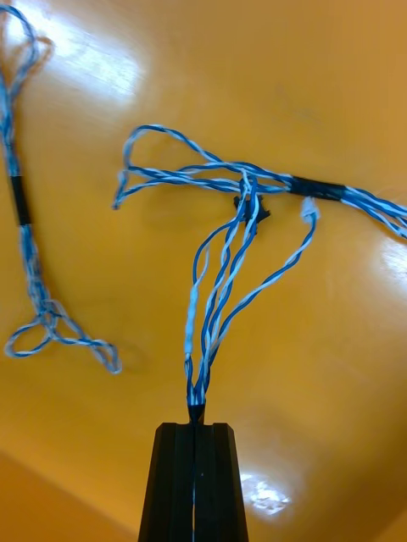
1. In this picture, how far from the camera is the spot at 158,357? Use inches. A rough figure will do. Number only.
6
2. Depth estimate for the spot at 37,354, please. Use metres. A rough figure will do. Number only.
0.15
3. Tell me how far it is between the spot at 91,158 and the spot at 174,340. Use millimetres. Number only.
83
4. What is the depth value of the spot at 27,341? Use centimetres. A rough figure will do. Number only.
15
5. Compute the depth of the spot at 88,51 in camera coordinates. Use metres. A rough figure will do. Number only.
0.13
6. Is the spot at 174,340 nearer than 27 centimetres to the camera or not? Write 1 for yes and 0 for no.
1
